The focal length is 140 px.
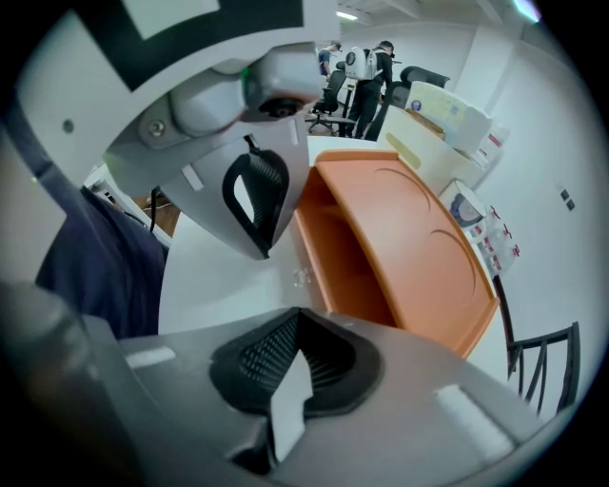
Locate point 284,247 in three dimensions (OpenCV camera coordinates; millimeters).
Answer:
(-24, 8, 176)

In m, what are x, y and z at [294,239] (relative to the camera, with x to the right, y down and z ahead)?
(-0.012, -0.003, 0.179)

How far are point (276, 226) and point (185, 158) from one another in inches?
3.42

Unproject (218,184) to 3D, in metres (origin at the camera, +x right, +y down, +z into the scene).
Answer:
(-0.055, -0.037, 0.081)

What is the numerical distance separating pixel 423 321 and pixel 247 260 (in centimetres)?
18.5

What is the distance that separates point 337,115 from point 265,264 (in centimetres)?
362.1

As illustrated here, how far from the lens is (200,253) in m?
0.17

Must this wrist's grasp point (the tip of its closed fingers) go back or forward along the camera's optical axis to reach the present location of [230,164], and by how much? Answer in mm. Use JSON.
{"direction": "back", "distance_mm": 27}

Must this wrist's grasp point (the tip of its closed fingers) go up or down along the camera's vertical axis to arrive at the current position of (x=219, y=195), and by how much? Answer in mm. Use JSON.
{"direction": "up", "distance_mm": 84}

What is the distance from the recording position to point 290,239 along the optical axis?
7.13 inches

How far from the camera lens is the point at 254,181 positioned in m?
0.12

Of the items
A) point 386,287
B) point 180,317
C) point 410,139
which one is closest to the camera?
point 386,287

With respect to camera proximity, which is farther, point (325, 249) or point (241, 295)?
point (325, 249)

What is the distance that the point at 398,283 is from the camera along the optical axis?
10.1 centimetres

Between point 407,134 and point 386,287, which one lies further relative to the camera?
point 407,134

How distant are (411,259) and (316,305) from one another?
0.337ft

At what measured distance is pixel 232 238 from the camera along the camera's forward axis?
107mm

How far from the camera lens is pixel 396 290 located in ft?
0.32

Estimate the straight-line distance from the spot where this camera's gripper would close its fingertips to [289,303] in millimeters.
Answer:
42

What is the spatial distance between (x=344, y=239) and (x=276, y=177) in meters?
0.12

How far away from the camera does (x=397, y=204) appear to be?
14.2 centimetres

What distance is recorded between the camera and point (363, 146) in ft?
1.13

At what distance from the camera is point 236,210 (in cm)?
10.2

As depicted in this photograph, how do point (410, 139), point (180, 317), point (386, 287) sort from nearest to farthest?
1. point (386, 287)
2. point (180, 317)
3. point (410, 139)

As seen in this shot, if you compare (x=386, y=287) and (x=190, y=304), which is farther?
(x=190, y=304)

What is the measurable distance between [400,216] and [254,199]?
0.487ft

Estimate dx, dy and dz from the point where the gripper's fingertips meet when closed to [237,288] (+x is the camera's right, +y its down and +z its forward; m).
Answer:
(-0.068, 0.000, 0.043)
